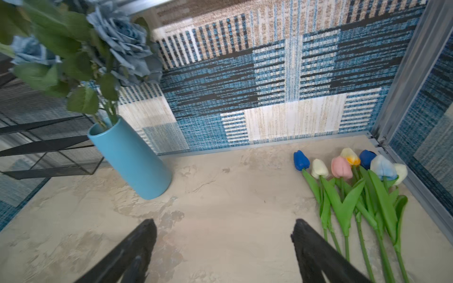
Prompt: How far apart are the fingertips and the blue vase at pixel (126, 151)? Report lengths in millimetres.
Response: 327 mm

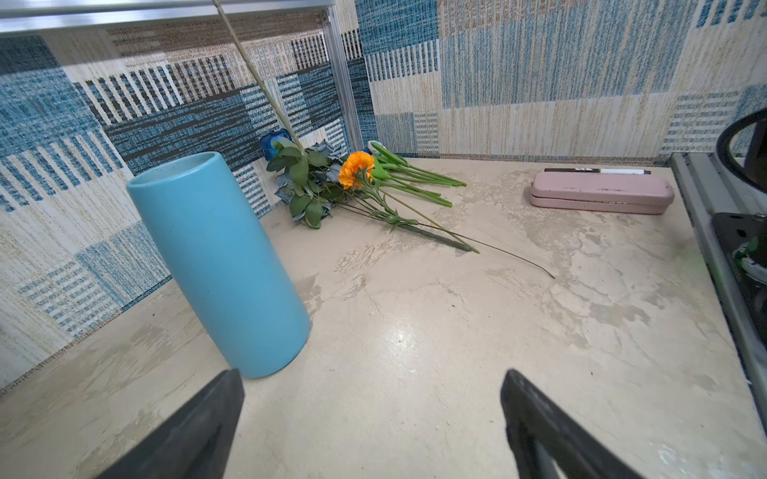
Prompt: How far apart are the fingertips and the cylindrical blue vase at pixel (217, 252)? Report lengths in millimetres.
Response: 191 mm

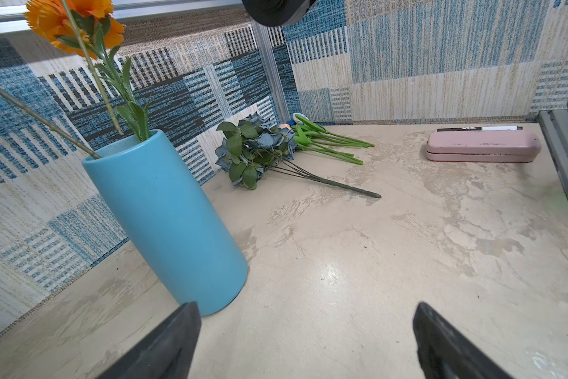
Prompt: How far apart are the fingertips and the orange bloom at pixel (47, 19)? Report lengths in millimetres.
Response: 351 mm

